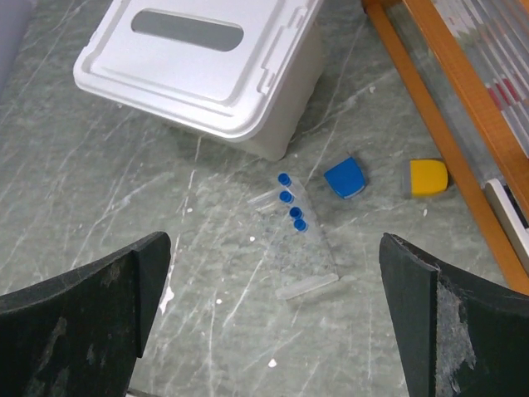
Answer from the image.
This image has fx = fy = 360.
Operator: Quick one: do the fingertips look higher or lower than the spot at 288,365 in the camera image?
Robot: higher
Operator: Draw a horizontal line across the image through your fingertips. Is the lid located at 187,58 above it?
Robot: yes
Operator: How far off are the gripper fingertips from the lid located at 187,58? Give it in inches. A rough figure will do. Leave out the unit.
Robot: 13
